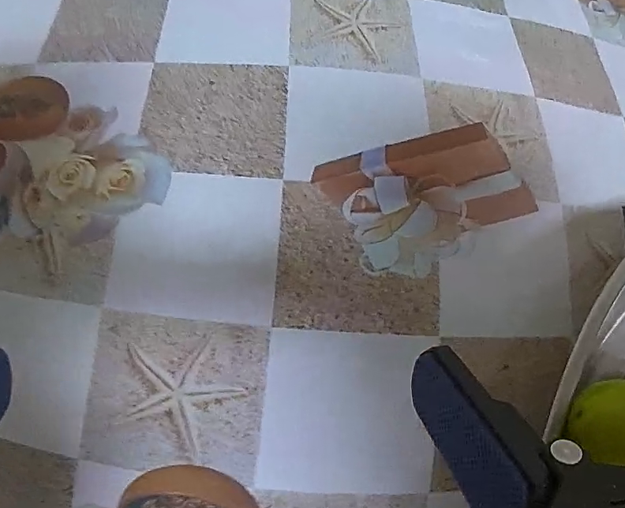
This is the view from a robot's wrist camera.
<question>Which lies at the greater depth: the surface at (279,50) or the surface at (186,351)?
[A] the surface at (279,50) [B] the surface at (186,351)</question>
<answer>A</answer>
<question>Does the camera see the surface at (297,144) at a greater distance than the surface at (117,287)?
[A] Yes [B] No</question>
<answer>A</answer>
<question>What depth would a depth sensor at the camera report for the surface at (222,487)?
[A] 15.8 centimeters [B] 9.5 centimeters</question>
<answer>A</answer>
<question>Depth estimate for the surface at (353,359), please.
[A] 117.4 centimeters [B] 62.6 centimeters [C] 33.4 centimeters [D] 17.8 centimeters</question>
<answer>D</answer>
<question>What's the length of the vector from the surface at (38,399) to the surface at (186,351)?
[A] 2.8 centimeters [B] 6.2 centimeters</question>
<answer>B</answer>
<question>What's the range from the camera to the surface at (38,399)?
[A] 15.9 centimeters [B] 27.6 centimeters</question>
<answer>A</answer>
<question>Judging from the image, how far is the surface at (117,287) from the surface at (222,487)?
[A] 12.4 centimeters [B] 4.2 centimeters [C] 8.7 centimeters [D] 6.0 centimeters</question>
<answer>C</answer>
